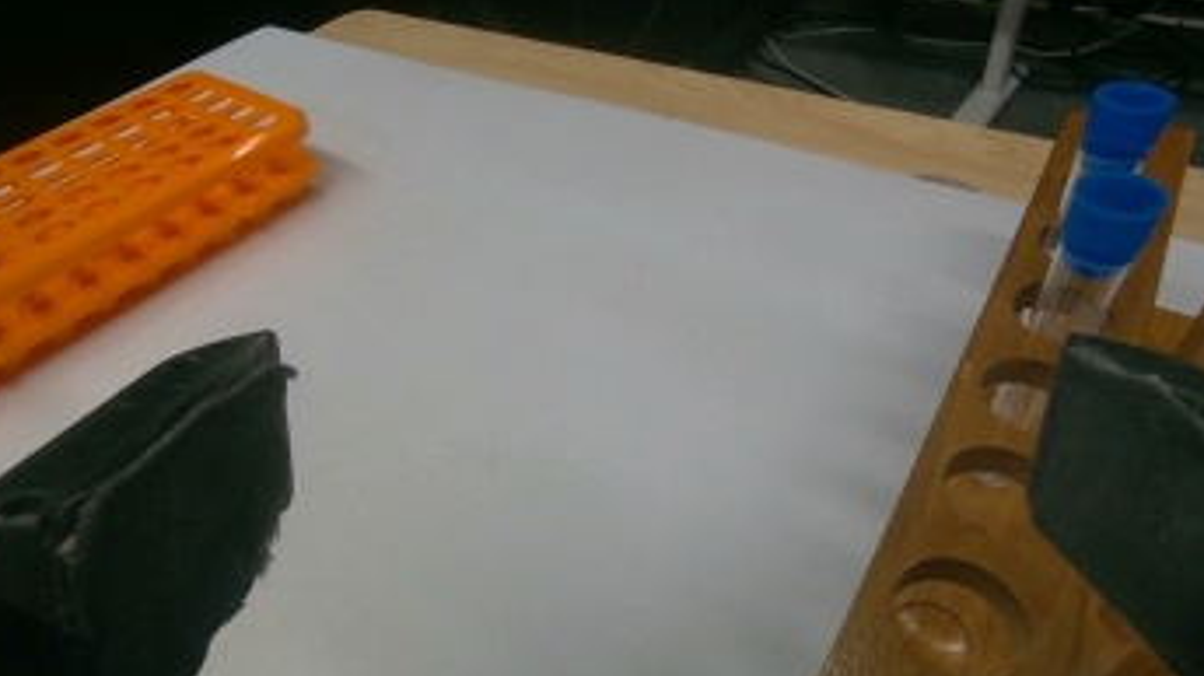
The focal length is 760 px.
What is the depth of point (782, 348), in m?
0.30
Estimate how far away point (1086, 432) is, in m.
0.08
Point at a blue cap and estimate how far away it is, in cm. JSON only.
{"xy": [1118, 201], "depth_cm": 15.4}
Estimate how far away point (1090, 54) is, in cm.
169.0
